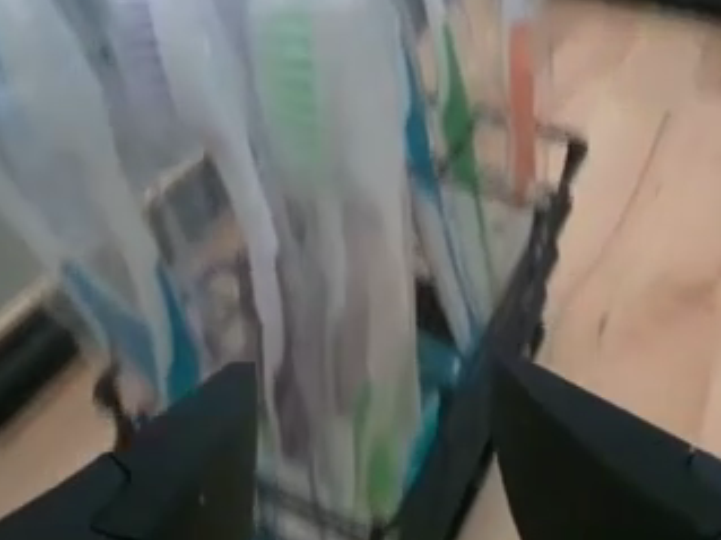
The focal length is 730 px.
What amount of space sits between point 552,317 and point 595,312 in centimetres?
2.0

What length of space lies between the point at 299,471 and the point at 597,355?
0.187 meters

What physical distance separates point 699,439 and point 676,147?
0.643 ft

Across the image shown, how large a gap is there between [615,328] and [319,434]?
0.675 ft

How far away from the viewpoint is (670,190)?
1.264 feet

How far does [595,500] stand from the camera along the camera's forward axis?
0.078 metres

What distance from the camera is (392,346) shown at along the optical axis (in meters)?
0.139

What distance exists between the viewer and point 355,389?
0.141 metres

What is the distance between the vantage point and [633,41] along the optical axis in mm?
507

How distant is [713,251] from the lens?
353 mm

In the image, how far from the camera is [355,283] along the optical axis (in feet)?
0.436

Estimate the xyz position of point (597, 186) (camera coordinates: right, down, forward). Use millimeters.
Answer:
(123, -44, 387)

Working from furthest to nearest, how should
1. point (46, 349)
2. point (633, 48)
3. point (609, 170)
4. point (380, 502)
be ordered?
point (633, 48), point (609, 170), point (46, 349), point (380, 502)

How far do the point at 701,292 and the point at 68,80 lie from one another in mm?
302

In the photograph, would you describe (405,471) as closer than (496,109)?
Yes

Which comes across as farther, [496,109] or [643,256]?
[643,256]

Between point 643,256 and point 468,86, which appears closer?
point 468,86

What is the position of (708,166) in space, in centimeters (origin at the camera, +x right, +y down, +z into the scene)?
(18.7, -5.6, 40.3)

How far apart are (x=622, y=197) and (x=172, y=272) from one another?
1.003ft

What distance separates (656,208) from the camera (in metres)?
0.376

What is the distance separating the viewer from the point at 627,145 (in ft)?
1.363

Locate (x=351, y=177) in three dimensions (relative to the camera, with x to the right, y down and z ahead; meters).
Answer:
(-0.002, -0.016, 0.124)

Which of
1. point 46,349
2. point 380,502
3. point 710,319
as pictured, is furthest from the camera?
point 710,319
